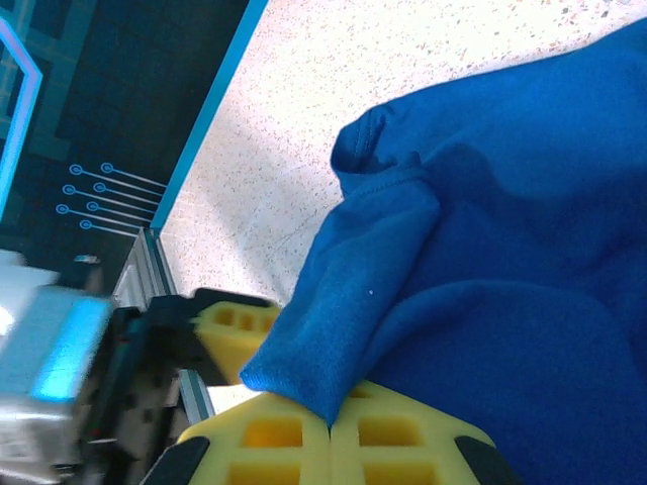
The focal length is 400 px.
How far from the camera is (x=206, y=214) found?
20.11 inches

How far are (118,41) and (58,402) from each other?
0.58 m

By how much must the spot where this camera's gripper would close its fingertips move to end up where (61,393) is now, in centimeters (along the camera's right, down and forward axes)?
(-7.7, 0.8, 1.9)

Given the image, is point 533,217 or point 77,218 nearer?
point 533,217

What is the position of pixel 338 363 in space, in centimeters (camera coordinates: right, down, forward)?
(0.3, 2.3, 7.9)

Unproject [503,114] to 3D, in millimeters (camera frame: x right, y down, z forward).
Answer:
(92, -68, 202)

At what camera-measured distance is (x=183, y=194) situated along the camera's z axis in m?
0.59

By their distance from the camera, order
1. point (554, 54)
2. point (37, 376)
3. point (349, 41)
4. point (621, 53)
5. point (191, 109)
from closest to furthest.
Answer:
point (37, 376), point (621, 53), point (554, 54), point (349, 41), point (191, 109)

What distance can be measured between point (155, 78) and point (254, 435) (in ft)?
2.09

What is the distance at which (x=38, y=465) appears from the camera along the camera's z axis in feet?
0.49

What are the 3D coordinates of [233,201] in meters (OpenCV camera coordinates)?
(-0.108, -0.053, 0.465)

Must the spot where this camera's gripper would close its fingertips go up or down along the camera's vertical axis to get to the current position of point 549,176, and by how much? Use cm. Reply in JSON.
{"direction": "up", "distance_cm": 6.7}

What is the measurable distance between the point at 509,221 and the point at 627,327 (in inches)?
2.47

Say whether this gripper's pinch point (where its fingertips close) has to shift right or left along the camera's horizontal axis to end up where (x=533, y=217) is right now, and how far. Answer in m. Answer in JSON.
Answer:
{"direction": "right", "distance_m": 0.094}

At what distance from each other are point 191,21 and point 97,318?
0.58m

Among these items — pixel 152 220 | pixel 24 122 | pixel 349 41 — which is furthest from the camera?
pixel 152 220

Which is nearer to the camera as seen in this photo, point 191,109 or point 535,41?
point 535,41

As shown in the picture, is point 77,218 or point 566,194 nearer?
point 566,194

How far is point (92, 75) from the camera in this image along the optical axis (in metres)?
0.55

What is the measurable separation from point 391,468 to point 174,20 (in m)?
0.65

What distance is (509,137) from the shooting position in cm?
19.6

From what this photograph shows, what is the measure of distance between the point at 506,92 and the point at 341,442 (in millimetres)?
217

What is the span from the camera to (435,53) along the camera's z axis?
28.1cm

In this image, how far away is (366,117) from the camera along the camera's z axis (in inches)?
11.21

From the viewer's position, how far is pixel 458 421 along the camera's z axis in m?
0.07

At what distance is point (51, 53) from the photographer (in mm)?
515

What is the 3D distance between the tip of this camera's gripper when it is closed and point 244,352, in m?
0.11
